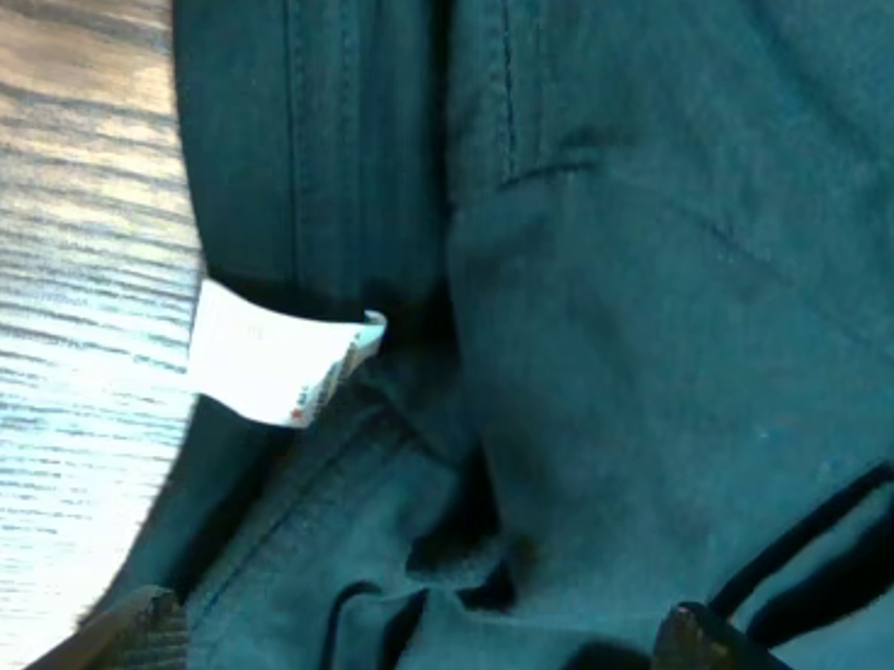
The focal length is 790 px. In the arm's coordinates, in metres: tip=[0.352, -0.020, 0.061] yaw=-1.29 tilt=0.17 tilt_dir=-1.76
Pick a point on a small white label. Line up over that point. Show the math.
Small white label: pixel (273, 360)
Where the gripper would land: (370, 359)
Gap right in the picture ≈ -0.018 m
Gap up in the picture ≈ 0.000 m
Picture right, in the arm's axes = (cos(yaw), sin(yaw)) = (cos(-1.29), sin(-1.29)) = (0.277, -0.961)
Picture up, in the arm's axes = (-sin(yaw), cos(yaw)) = (0.961, 0.277)
Move = gap right × picture right + gap up × picture up = -0.018 × (0.277, -0.961) + 0.000 × (0.961, 0.277) = (-0.005, 0.017) m
Target = tip + move = (0.352, -0.020) + (-0.005, 0.017) = (0.347, -0.003) m
Distance to move = √((-0.005)² + 0.017²) = 0.018 m
Lined up already (within 0.02 m)? 0.018 < 0.02, so yes
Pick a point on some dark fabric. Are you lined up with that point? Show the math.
Dark fabric: pixel (739, 171)
Where the gripper would land: (370, 359)
Gap right in the picture ≈ 0.068 m
Gap up in the picture ≈ 0.033 m
Picture right, in the arm's axes = (cos(yaw), sin(yaw)) = (cos(-1.29), sin(-1.29)) = (0.277, -0.961)
Picture up, in the arm's axes = (-sin(yaw), cos(yaw)) = (0.961, 0.277)
Move = gap right × picture right + gap up × picture up = 0.068 × (0.277, -0.961) + 0.033 × (0.961, 0.277) = (0.051, -0.056) m
Target = tip + move = (0.352, -0.020) + (0.051, -0.056) = (0.403, -0.076) m
Distance to move = √(0.051² + (-0.056)²) = 0.076 m
Lined up (within 0.02 m)? 0.076 ≥ 0.02, so no
